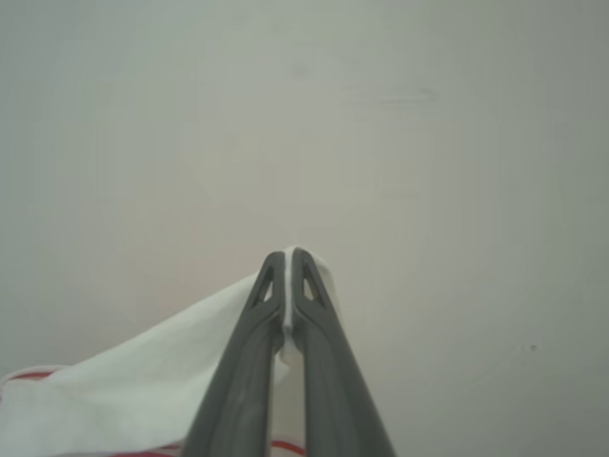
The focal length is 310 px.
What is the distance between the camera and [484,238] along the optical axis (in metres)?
0.36

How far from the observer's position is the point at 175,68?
36.7 cm

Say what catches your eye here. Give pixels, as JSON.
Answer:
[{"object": "garment", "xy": [134, 388]}]

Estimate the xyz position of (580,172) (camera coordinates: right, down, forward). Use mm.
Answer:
(299, -61, 333)

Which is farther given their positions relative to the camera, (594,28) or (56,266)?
(56,266)

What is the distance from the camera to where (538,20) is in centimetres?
32.6

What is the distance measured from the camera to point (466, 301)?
1.217ft

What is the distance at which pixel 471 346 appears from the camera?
371 millimetres

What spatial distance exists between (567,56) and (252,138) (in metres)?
0.34

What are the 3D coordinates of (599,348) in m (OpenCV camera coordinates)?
(0.354, 0.142, 0.349)

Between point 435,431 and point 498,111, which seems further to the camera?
point 435,431

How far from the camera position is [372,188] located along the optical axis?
1.182 feet

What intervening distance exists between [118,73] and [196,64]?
0.313 feet

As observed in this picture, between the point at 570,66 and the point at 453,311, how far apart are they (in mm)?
290

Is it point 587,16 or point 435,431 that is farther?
point 435,431

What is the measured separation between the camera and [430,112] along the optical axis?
35.0 cm

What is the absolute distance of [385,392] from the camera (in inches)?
15.24

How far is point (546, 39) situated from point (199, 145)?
39.1 cm
